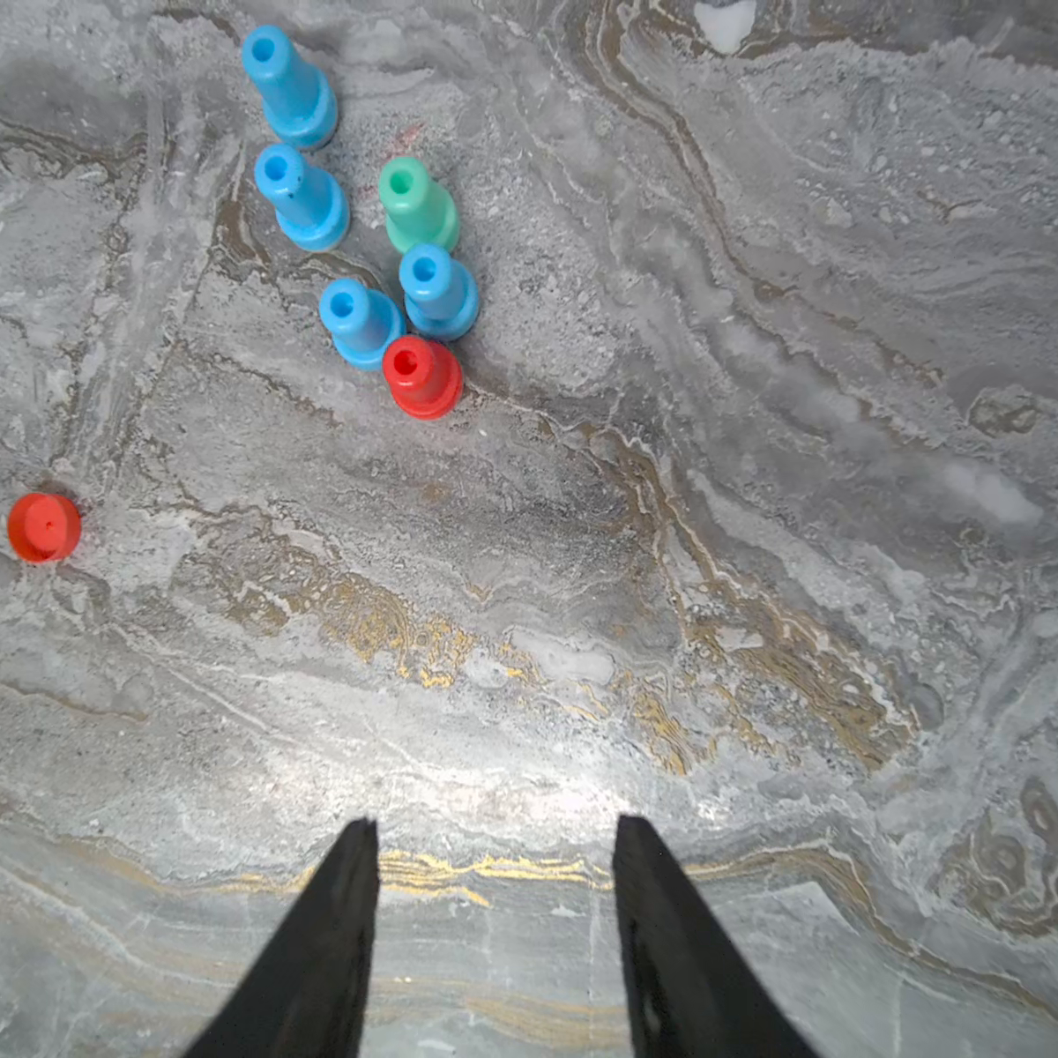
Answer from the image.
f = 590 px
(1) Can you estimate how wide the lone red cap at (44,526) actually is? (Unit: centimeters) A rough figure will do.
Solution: 3
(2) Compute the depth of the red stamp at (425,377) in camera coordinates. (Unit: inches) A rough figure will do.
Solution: 7
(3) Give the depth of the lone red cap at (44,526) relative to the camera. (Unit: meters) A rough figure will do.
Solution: 0.24
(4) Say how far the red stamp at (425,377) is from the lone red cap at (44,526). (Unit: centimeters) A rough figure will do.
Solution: 17
